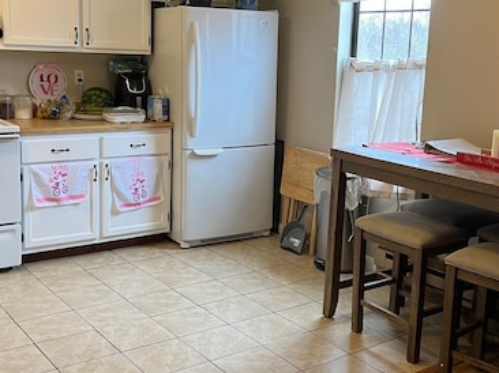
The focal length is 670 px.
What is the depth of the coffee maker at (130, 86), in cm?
476.2
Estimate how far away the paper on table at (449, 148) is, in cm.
337.3
